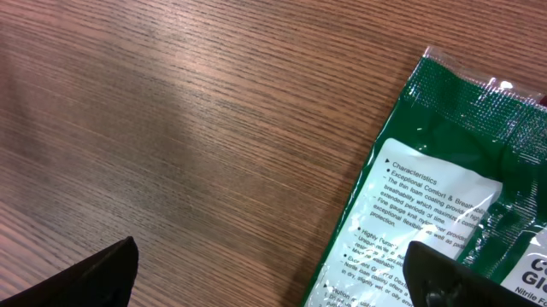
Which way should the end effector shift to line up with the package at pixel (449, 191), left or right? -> right
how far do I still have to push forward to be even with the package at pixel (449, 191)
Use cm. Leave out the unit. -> 3.4
